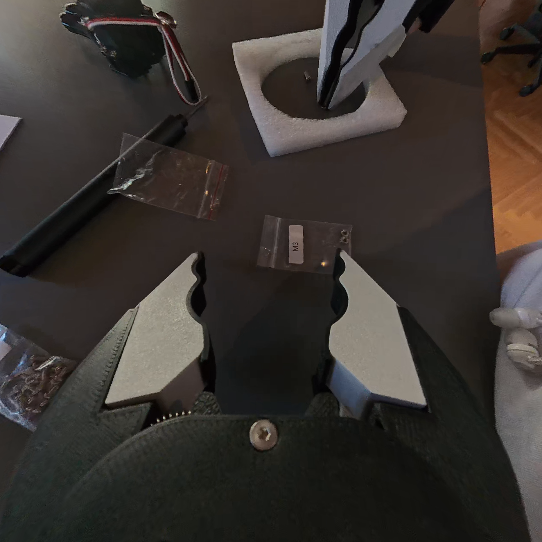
(1) Find the distance between the black screwdriver at pixel x=82, y=195 and the camera.
Solution: 16 centimetres.
(2) What is the direct line distance between the black screwdriver at pixel x=82, y=195 and the point at x=538, y=5?
Solution: 327 centimetres.
(3) What's the distance from my viewpoint to the point at x=439, y=396?
Solution: 6 centimetres.
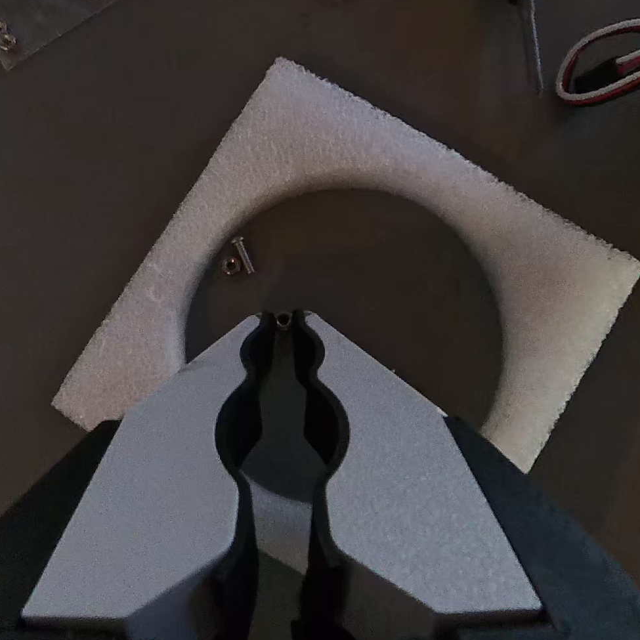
(4) Find the distance between the point at x=266, y=588 and the camera.
Solution: 14 centimetres.
(5) What is the direct line distance between the dark table at pixel x=1, y=211 and the point at x=455, y=349?
Solution: 14 centimetres.
(6) What's the distance from my viewpoint to the dark table at pixel x=1, y=211?
Solution: 16 centimetres.
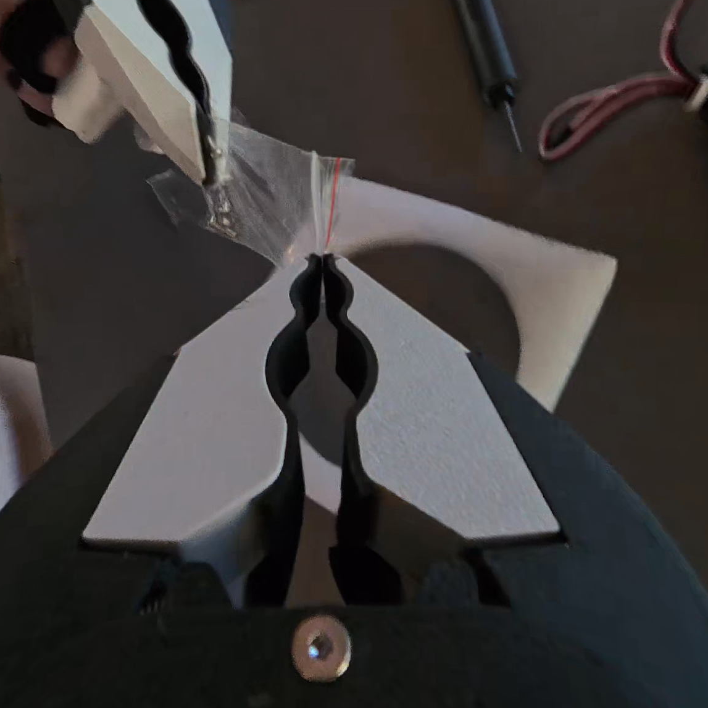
(7) Find the distance between the point at x=133, y=392 and the camera.
Solution: 9 centimetres.
(8) What is the direct line distance between the point at x=112, y=429 and the point at x=186, y=76?
Solution: 15 centimetres.
(9) What's the distance from my viewpoint to the point at x=336, y=66?
Solution: 25 centimetres.
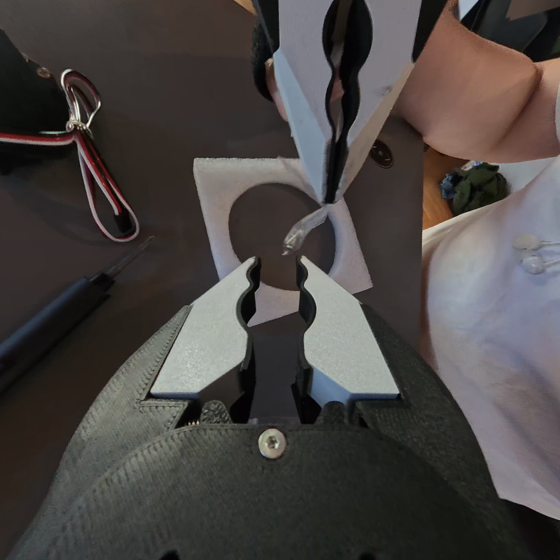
(10) Find the distance between the white foam square at pixel x=212, y=194 and the camera.
Solution: 16 centimetres.
(11) What is the direct line distance between the dark table at pixel x=169, y=91 and the white foam square at pixel x=212, y=194?
Solution: 9 centimetres.
(12) What's the distance from my viewpoint to the point at x=527, y=335?
Solution: 18 centimetres.
